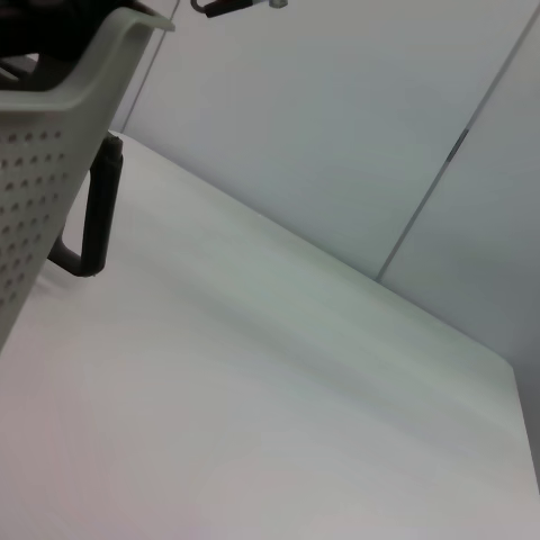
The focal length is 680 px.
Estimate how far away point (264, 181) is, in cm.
89.3
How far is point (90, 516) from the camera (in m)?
0.29
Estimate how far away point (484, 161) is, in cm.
82.7
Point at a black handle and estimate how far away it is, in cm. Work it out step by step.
Location: (106, 168)
Edges: (71, 272), (123, 161)
Span in the image = sqrt((123 - 71)^2 + (272 - 161)^2) = 123 px
True span: about 8.0 cm
Depth = focal length * true span / span in the image = 680 * 8.0 / 123 = 44.2 cm
